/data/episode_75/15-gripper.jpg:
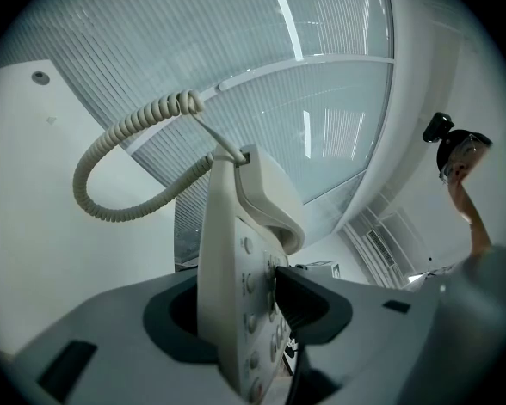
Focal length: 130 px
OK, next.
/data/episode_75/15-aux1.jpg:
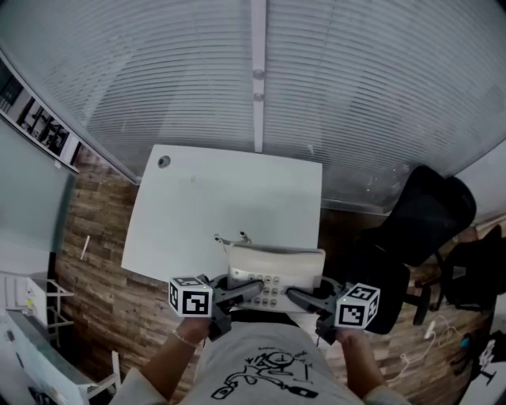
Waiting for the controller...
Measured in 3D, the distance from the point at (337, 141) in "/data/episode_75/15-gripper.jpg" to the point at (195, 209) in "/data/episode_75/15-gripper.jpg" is 1000 mm.
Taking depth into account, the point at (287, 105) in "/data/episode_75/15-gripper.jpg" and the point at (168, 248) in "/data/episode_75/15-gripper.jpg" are 727 mm apart.
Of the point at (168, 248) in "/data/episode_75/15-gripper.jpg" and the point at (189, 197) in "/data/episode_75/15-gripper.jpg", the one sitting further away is the point at (189, 197) in "/data/episode_75/15-gripper.jpg".
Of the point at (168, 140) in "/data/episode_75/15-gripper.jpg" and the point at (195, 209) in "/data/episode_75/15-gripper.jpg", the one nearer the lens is the point at (168, 140) in "/data/episode_75/15-gripper.jpg".
